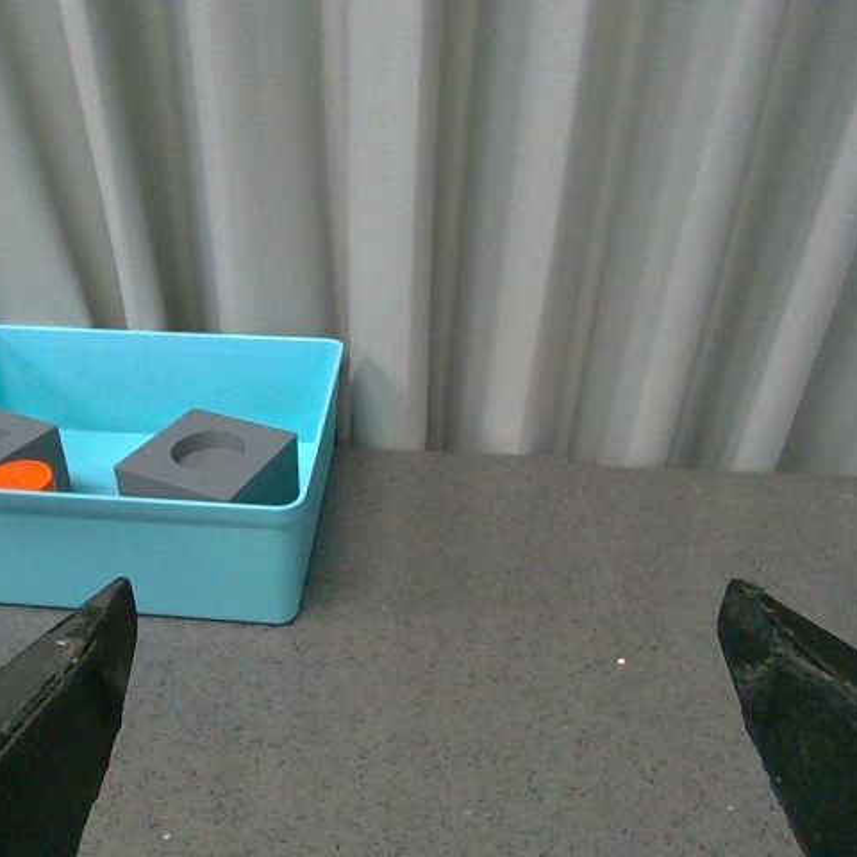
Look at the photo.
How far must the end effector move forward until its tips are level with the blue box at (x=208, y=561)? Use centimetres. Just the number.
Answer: 25.3
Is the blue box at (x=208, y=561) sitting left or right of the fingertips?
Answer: left
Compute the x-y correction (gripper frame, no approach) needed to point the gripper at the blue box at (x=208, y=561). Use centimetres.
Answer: left: 9.6 and down: 20.7
